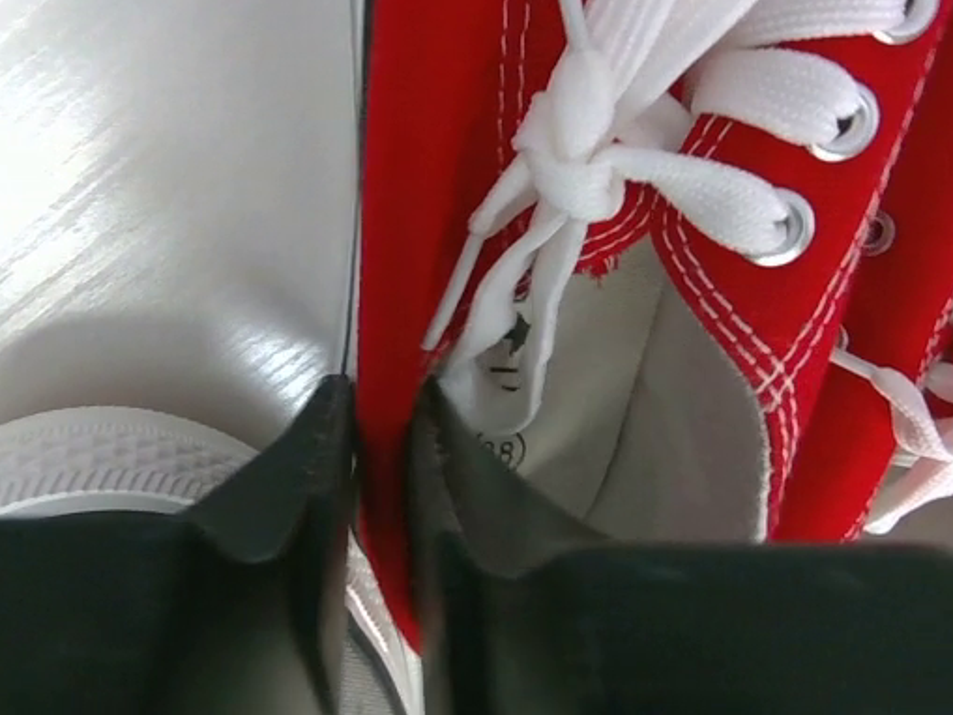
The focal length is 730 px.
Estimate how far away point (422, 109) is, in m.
0.112
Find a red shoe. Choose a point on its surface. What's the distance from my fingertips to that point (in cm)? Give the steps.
Where the fingertips would meet: pixel (381, 395), depth ≈ 14.9 cm
Red shoe: pixel (659, 425), depth ≈ 13.1 cm
Ahead = object depth − fingertip depth = 13.1 − 14.9 = -1.8 cm
Right of the fingertips ≈ 5.0 cm
Down from the fingertips ≈ 0.3 cm
Straight-line distance = √(ahead² + right² + down²) = √((-1.8)² + 5.0² + 0.3²) = 5.3 cm
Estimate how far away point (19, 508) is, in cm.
11.8
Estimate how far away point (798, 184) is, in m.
0.101
